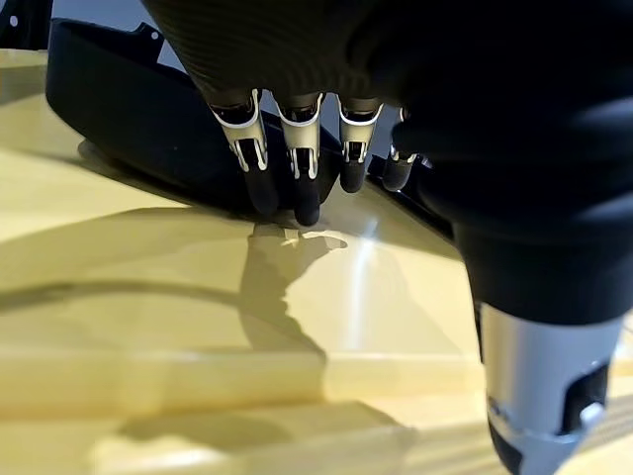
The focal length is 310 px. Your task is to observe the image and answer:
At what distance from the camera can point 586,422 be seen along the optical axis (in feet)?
0.214

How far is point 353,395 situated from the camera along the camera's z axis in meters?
0.109

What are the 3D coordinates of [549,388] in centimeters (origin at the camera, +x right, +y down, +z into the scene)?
(4.7, 2.7, 6.4)

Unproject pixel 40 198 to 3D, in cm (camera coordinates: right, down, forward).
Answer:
(-11.1, -2.3, 12.1)

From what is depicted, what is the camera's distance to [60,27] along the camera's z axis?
0.156 metres

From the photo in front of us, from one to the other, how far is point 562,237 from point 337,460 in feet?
0.263

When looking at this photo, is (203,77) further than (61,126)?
No

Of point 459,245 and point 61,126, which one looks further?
point 61,126

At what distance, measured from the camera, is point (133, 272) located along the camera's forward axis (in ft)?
0.340

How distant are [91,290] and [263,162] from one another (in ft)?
0.281

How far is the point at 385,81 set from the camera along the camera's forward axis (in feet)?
0.202

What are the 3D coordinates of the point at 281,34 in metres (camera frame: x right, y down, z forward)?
(-0.008, -0.045, 0.062)

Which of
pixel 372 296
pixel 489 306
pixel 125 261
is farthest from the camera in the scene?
pixel 372 296

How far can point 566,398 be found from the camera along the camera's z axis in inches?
2.50

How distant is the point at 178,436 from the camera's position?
79 mm

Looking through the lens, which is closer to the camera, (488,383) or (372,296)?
(488,383)

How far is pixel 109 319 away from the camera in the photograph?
8.5cm

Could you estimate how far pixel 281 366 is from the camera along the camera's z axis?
0.315 feet

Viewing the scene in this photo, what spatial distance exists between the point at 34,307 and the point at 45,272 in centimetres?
1.5

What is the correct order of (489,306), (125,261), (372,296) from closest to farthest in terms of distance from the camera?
(489,306)
(125,261)
(372,296)

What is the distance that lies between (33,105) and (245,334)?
24.1cm

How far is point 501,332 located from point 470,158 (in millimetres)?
37

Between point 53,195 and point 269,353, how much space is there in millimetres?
113
